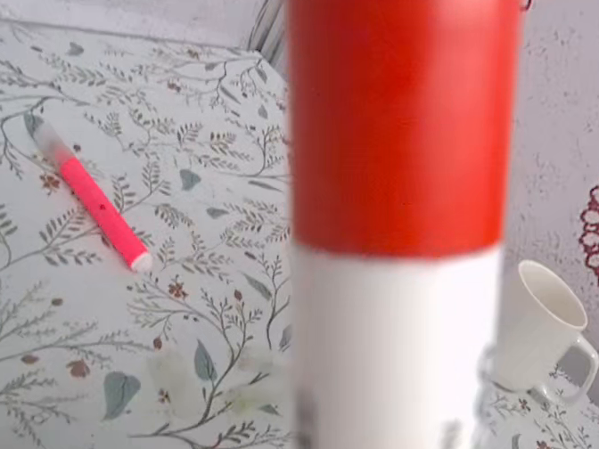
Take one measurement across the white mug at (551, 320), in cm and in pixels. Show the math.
True size ≈ 10.8 cm
Edges: (541, 392), (558, 276)
Size in the image = √((558 − 541)² + (392 − 276)²) = 117 px
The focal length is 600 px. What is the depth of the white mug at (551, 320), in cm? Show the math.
Depth = focal length × true size ÷ size in the image = 600 × 10.8 ÷ 117 = 55.4 cm
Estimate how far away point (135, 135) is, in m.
0.51
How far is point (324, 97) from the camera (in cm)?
3.8
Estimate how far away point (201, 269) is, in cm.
44.9
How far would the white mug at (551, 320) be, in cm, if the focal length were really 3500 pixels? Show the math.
Depth = focal length × true size ÷ size in the image = 3500 × 10.8 ÷ 117 = 323.1 cm
